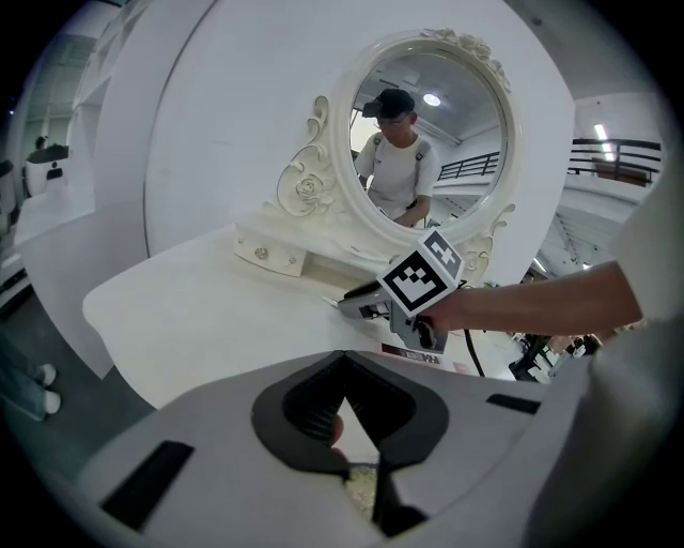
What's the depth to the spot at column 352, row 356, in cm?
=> The depth is 9.5 cm.
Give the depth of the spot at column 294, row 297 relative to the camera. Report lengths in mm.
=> Looks like 302 mm.
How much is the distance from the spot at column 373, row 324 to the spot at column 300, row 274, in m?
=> 0.191 m or so.
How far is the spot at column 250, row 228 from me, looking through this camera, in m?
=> Maybe 0.293 m.
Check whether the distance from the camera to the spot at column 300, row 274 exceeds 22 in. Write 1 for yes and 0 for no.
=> 0
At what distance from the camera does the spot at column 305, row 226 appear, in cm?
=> Estimated at 40.5 cm.
